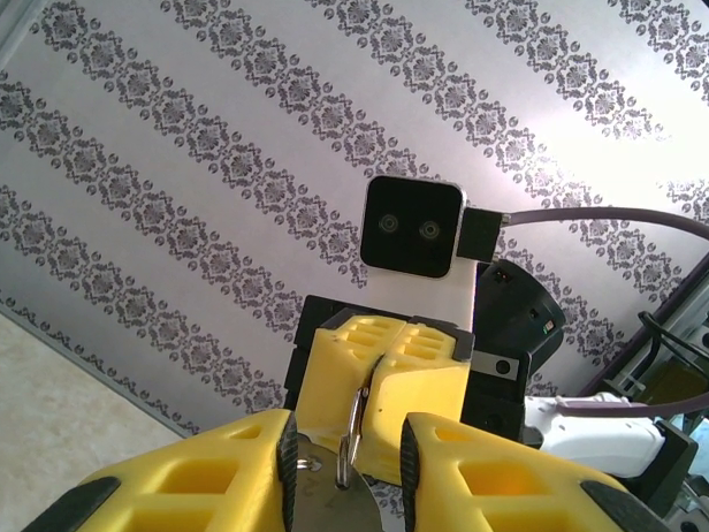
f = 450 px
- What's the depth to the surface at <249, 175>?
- 0.653 metres
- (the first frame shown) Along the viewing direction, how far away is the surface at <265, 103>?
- 0.638 metres
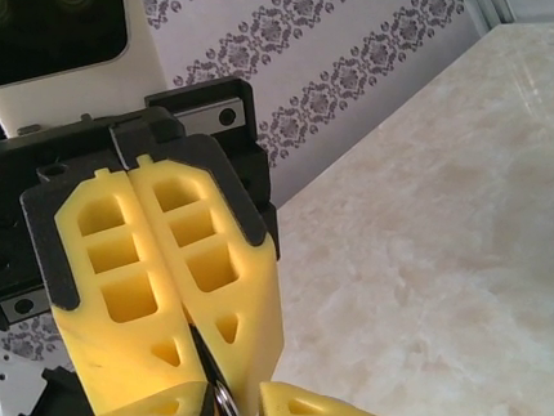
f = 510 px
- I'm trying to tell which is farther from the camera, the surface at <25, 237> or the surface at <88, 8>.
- The surface at <25, 237>
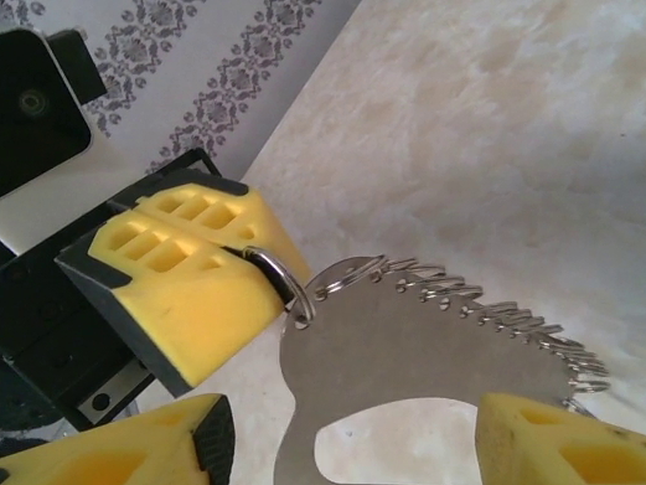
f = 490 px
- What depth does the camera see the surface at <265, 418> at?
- 0.412 metres
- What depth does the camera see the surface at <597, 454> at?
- 0.069 metres
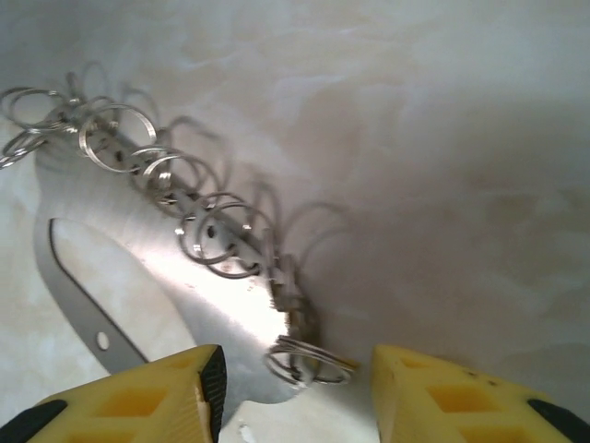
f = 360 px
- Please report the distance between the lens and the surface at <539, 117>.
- 0.078 metres
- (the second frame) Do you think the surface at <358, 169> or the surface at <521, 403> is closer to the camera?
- The surface at <521, 403>
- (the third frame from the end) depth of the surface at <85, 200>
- 0.119 metres
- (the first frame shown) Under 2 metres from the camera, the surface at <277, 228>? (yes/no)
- Yes
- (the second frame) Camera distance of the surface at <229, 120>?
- 0.169 metres
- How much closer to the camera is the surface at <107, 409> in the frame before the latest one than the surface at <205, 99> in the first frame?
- 0.454 metres
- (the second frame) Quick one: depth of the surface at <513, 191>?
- 0.512 metres
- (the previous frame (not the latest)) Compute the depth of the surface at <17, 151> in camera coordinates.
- 0.155 metres
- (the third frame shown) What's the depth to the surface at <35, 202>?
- 0.163 metres
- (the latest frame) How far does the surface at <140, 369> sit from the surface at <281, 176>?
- 0.062 metres
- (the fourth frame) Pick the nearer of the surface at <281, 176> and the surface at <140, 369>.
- The surface at <140, 369>
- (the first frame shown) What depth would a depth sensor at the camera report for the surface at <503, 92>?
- 0.658 metres
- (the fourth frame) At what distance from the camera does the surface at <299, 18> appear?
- 0.103 metres
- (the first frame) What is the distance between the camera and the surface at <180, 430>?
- 0.671 metres
